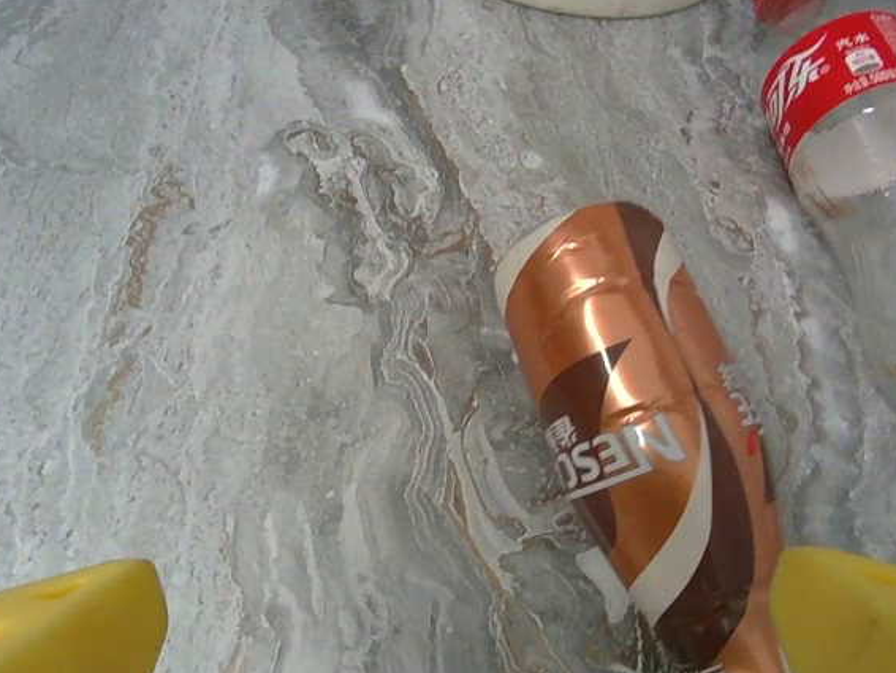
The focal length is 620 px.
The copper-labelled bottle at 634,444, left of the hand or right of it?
Right
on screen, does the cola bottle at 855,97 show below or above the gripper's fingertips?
Above
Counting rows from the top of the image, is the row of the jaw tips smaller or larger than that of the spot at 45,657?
Smaller
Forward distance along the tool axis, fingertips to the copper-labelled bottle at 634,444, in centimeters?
About 5.8 centimeters
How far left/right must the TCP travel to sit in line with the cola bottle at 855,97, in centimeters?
15.3 centimeters to the right
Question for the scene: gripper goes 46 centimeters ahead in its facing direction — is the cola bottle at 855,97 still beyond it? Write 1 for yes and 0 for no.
0
